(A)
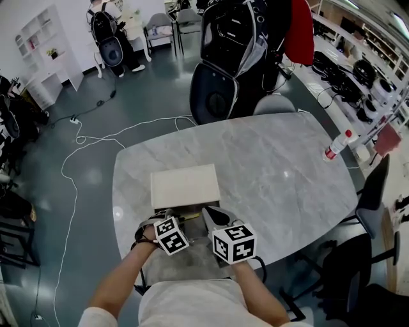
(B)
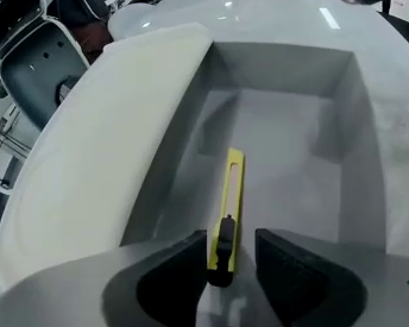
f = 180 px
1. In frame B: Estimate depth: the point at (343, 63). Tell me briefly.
Close to 10.8cm.
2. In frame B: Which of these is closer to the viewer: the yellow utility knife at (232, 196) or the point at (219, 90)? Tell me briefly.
the yellow utility knife at (232, 196)
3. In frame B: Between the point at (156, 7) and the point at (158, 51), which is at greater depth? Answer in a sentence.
The point at (156, 7) is the farther one.
